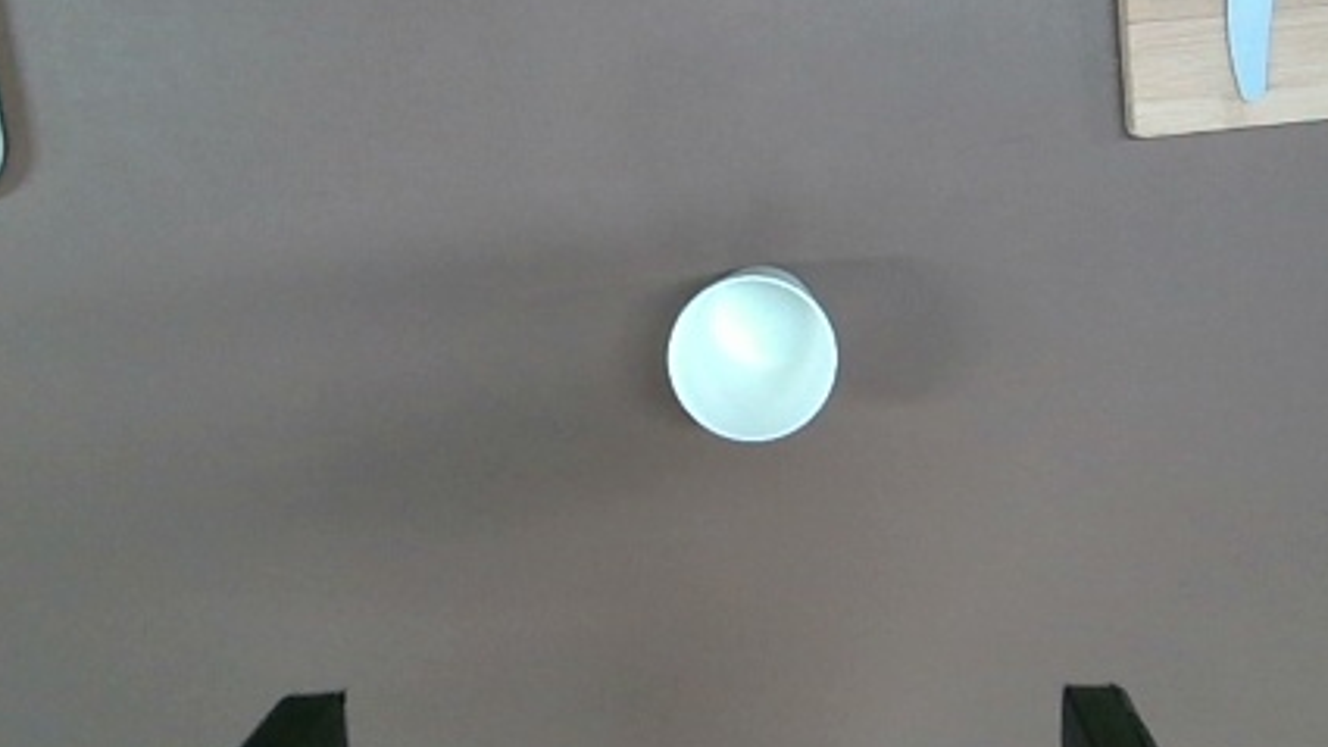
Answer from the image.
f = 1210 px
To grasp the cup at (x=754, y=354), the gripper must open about 7.6 centimeters.
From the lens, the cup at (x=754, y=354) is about 56.1 centimeters away.
